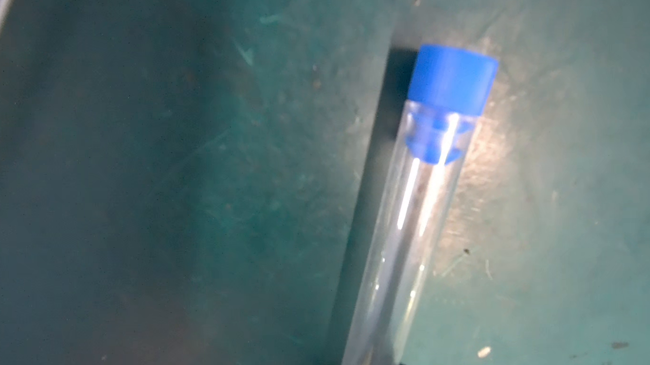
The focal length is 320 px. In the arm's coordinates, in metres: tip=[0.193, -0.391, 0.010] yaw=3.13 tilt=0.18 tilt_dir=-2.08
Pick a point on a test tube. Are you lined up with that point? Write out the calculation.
Test tube: at (439, 99)
Spot straight below the gripper: (361, 362)
Error right in the picture ≈ 0.016 m
Error up in the picture ≈ 0.072 m
Picture right, in the arm's axes = (cos(yaw), sin(yaw)) = (cos(3.13), sin(3.13)) = (-1.000, 0.012)
Picture up, in the arm's axes = (-sin(yaw), cos(yaw)) = (-0.012, -1.000)
Move = error right · picture right + error up · picture up = 0.016 · (-1.000, 0.012) + 0.072 · (-0.012, -1.000) = (-0.017, -0.072) m
Target = tip + move = (0.193, -0.391) + (-0.017, -0.072) = (0.176, -0.463) m
Distance to move = √((-0.017)² + (-0.072)²) = 0.074 m
Lined up (within 0.02 m)? 0.074 ≥ 0.02, so no
